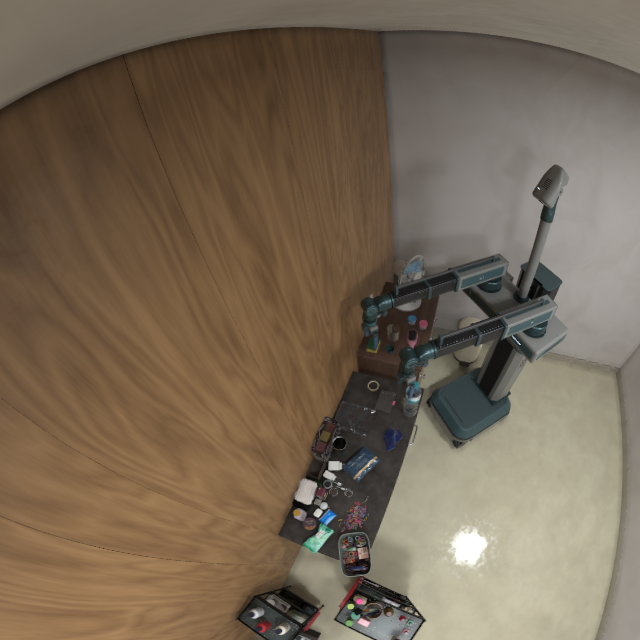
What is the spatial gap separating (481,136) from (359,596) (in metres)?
2.417

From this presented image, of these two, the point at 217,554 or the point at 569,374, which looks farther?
the point at 569,374

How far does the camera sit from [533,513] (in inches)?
65.70

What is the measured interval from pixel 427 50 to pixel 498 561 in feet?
10.555

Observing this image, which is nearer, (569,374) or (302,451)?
(302,451)

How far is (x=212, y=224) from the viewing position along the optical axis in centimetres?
64.3

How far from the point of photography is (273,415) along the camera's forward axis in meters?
1.097

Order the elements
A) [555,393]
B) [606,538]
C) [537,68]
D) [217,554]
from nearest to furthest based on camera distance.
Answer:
[217,554], [537,68], [606,538], [555,393]

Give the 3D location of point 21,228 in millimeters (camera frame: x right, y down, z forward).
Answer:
(-398, -122, 282)

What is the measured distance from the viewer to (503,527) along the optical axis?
1.672 metres

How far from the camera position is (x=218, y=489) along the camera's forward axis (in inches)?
33.17

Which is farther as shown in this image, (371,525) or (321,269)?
(371,525)

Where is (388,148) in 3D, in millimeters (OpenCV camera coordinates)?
(435, -1090, 1804)

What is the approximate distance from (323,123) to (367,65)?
657mm

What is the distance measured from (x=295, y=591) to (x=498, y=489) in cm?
161.8

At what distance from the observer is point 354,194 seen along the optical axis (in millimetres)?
1401

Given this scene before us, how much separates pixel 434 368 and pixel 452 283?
1481mm

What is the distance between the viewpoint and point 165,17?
22.2 centimetres

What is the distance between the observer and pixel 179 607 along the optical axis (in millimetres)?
686

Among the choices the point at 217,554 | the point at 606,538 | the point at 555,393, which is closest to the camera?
the point at 217,554

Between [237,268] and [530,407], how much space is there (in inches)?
102.90

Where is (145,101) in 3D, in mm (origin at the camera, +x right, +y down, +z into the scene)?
(-296, -371, 398)

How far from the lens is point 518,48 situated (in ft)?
3.321
